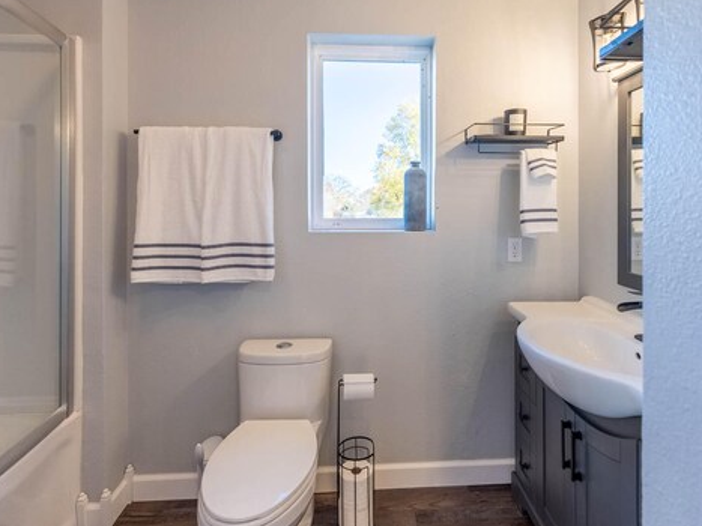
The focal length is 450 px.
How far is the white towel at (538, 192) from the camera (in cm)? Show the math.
Endpoints: (536, 148), (538, 235)
Real span ≈ 36.9 cm
Apparent span = √((538 - 536)² + (235 - 148)²) = 87 px
Distance from the camera = focal length · real span / apparent span = 450 · 36.9 / 87 = 190.9 cm
